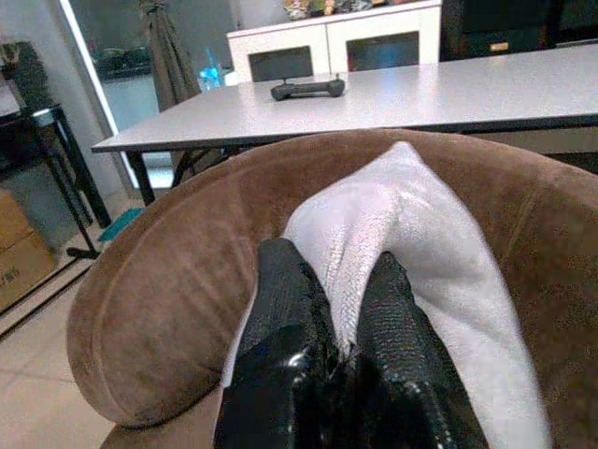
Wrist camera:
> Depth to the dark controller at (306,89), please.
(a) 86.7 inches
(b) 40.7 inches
b
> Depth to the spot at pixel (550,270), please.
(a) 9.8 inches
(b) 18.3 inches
b
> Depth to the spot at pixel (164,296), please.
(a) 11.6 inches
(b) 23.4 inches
b
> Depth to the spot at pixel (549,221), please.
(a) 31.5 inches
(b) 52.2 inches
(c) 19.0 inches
c
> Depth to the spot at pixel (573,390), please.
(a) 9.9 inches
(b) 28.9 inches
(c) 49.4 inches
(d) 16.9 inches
d
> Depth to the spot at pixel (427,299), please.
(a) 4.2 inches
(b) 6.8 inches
a
